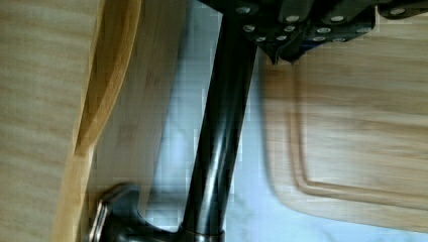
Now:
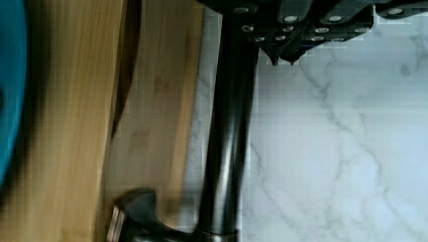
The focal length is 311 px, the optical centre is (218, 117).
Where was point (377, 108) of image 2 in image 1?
[190, 93]
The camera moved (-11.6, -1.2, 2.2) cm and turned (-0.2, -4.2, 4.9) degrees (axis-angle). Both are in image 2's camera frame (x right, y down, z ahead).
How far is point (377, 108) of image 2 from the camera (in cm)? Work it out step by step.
Match in image 1: (190, 93)
Lens distortion: small
With the camera's turn undone = (190, 93) rotated by (0.2, 4.2, -4.9) degrees = (211, 94)
Shift in x = 211 − 377 = -166 px
Pixels from centre = 211 − 218 = -7 px
Depth = (focal length × move right − pixels from centre × move ahead) ÷ shift = (311 × (-11.6) − (-7) × 2.2) ÷ (-166) = (-3607.6 − (-15.4)) ÷ (-166) = -3592.2 ÷ (-166) = 21.6 cm
